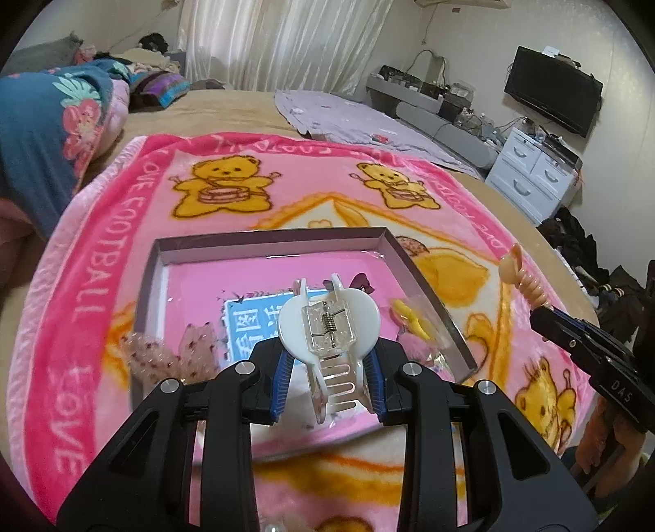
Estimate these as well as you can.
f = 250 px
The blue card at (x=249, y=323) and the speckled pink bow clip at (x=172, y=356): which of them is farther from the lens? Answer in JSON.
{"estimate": "blue card"}
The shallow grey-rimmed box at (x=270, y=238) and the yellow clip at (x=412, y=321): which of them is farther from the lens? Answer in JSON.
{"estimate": "shallow grey-rimmed box"}
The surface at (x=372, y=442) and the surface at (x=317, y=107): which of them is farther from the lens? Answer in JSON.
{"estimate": "surface at (x=317, y=107)"}
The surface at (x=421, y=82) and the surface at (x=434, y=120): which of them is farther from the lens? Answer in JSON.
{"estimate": "surface at (x=421, y=82)"}
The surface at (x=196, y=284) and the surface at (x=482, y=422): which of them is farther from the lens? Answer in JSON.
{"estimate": "surface at (x=196, y=284)"}
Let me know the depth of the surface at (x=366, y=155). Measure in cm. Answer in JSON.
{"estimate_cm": 63.8}
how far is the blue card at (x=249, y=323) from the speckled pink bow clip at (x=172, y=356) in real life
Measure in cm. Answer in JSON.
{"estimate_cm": 8.9}
